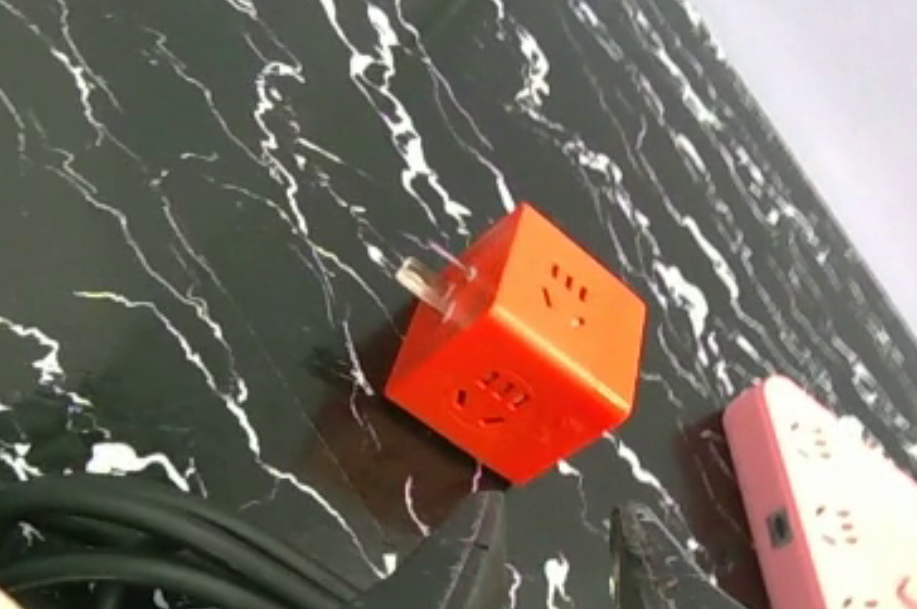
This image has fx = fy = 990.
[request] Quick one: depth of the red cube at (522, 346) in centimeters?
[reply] 29.8 cm
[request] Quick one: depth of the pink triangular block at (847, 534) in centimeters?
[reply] 43.1 cm
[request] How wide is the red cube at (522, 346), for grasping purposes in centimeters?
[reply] 8.8 cm
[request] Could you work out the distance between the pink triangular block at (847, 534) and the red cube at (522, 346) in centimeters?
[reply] 20.4 cm
